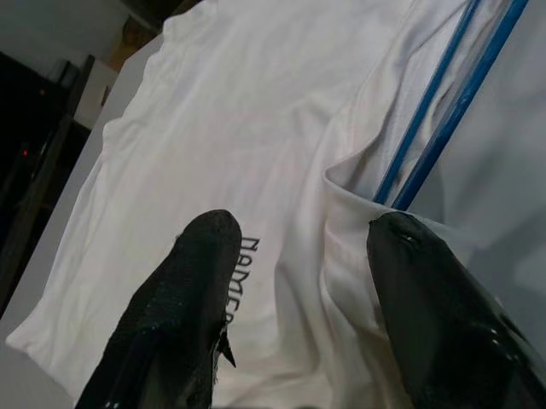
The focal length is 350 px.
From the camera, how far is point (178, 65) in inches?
16.98

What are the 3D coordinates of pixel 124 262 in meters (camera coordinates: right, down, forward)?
(-0.137, 0.053, 0.315)

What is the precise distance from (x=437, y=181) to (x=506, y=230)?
0.109 feet

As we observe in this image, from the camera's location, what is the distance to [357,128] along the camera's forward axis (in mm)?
185

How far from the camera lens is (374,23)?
21.1 cm

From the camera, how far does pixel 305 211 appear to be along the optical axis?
0.559 feet

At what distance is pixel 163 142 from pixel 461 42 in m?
0.293

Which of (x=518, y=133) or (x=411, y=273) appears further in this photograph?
(x=518, y=133)

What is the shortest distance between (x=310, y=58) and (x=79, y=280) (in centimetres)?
32.7

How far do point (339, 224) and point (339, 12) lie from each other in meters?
0.178

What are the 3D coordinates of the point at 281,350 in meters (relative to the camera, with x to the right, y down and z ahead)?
(0.003, 0.062, 0.147)

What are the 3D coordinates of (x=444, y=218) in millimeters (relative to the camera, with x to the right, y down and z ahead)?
(69, 5, 139)

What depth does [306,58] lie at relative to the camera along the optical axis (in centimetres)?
24.9

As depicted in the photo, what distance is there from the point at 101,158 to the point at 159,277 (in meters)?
0.475

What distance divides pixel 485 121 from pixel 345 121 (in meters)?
0.069

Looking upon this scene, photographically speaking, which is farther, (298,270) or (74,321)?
(74,321)

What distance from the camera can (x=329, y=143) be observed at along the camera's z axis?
0.623 feet

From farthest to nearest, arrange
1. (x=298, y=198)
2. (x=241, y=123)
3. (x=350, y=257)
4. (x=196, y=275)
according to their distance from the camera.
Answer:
(x=241, y=123) > (x=298, y=198) > (x=350, y=257) > (x=196, y=275)

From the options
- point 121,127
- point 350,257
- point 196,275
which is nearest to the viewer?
point 196,275

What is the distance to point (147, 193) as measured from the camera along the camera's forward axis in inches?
13.62

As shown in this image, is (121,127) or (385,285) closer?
(385,285)

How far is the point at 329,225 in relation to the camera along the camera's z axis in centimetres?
14.7

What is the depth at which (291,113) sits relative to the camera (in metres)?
0.235
